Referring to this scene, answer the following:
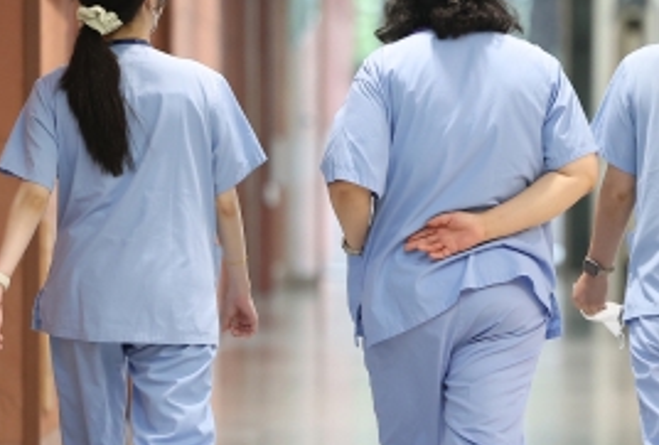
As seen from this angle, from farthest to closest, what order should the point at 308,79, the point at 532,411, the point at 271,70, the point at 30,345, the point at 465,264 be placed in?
the point at 308,79, the point at 271,70, the point at 532,411, the point at 30,345, the point at 465,264

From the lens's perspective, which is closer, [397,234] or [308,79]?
[397,234]

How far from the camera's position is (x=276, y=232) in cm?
4065

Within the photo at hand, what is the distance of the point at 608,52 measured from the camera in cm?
3929

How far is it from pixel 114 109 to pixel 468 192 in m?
0.77

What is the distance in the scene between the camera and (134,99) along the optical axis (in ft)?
31.9

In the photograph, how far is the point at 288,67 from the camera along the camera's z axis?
42.4m

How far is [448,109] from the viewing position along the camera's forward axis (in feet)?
30.7

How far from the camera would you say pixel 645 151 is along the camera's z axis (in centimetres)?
975

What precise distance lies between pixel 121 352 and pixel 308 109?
124 feet

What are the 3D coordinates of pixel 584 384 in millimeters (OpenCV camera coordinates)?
(1271, 811, 23383)

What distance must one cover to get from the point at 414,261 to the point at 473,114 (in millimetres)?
322

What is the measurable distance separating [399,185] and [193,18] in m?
16.4

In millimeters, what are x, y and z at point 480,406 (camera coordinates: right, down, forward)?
(300, 366, 9289)

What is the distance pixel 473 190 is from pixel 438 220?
0.12 m

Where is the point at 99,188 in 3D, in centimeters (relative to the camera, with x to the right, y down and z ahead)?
(-47, -7, 968)

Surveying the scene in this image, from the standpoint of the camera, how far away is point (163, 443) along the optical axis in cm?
964

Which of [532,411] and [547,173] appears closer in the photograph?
[547,173]

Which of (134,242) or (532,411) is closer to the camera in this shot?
(134,242)

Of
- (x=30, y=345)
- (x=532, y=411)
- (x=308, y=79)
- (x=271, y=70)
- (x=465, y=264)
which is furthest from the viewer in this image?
(x=308, y=79)

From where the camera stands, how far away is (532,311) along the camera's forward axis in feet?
30.8

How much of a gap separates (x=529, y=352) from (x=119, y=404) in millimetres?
907

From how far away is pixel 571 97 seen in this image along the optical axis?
30.9ft
